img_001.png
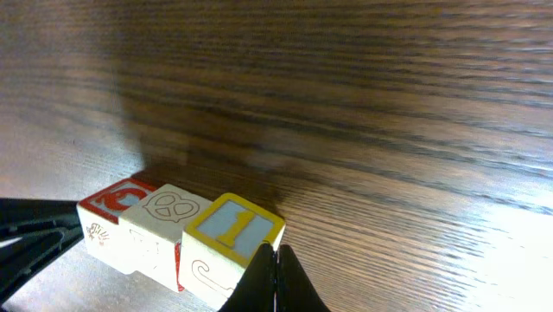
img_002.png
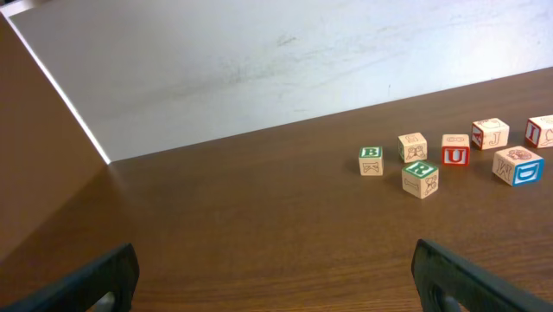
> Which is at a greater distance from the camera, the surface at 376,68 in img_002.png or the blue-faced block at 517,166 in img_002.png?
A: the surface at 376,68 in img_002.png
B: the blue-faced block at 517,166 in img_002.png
A: the surface at 376,68 in img_002.png
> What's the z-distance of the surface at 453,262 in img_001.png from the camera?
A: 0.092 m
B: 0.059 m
A: 0.092 m
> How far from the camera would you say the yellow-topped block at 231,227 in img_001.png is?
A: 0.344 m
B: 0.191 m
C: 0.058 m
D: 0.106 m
D: 0.106 m
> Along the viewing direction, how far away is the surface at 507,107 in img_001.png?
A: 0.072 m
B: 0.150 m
A: 0.072 m
